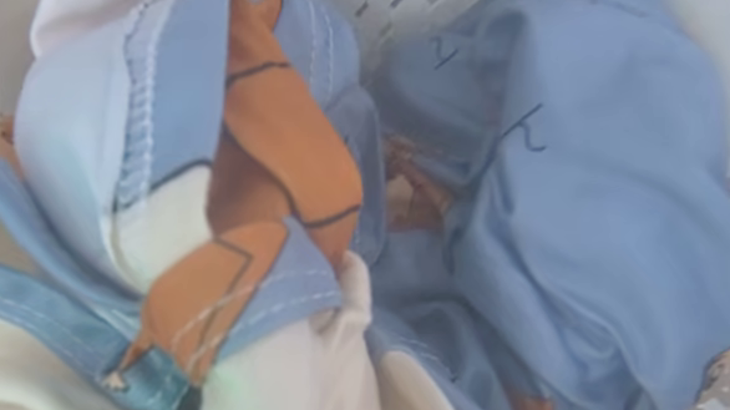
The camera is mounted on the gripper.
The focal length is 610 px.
> Depth reading at the point at (x=654, y=182)?
Depth: 149 mm.
> Depth to the point at (x=644, y=96), please.
I'd say 153 mm.
> How much is the distance from the point at (x=653, y=153) to the point at (x=452, y=263)?
I'd say 59 mm.
> the depth at the point at (x=618, y=165)?
150 mm.
> What depth does the camera see the point at (x=653, y=153) at?
That's 151 mm.
